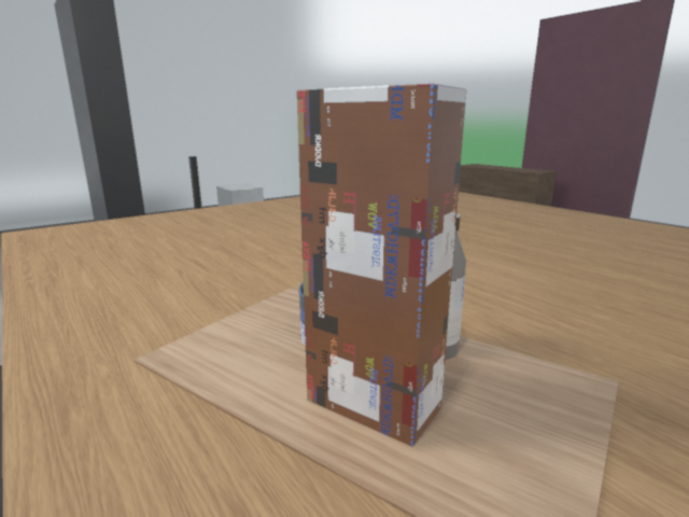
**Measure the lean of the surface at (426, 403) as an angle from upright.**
0 deg

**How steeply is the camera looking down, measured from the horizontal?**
18 deg

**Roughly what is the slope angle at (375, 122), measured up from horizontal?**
90 deg

